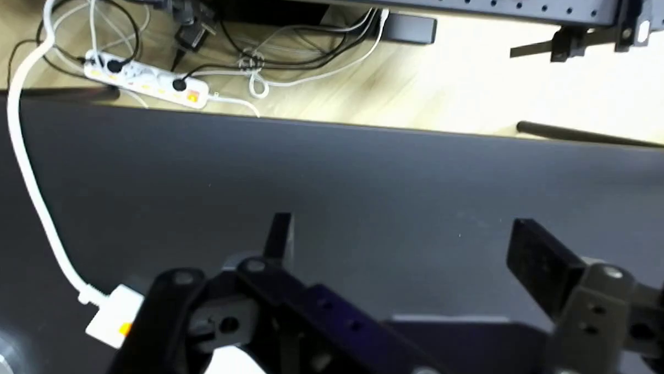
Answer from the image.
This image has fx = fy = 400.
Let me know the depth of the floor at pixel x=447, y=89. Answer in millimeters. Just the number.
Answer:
1495
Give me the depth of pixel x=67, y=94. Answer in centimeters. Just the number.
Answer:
110.2
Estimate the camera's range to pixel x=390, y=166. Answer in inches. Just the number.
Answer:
19.0
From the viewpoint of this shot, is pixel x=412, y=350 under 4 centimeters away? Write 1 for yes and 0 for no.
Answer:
0
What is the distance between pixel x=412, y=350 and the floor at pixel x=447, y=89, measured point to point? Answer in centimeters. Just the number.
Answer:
152.8
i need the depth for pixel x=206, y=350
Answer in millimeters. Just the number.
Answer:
112
